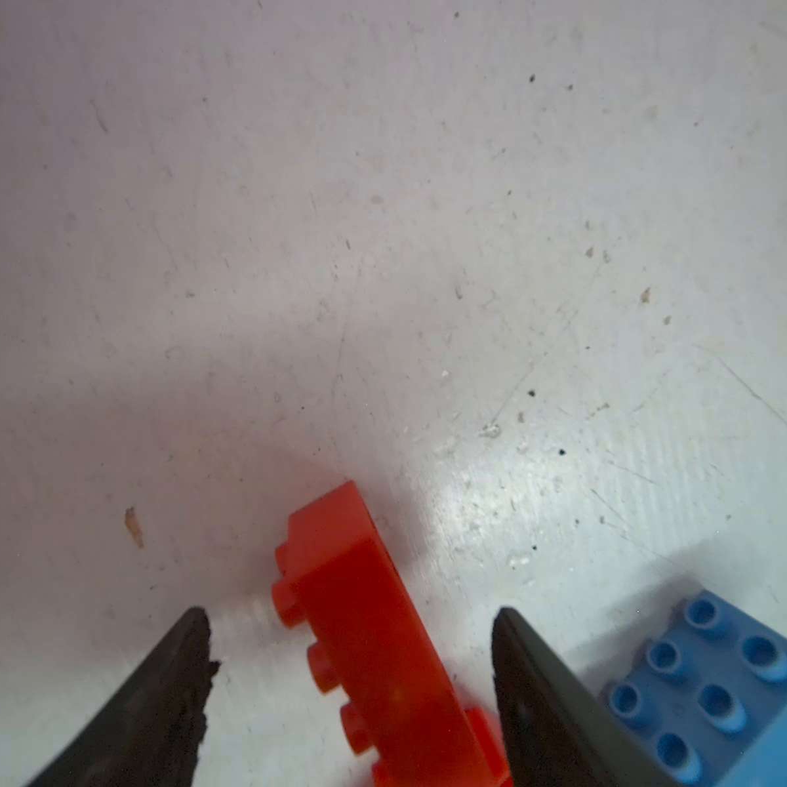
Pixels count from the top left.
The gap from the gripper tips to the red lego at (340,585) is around 0.016 m.
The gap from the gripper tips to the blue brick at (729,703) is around 0.099 m.
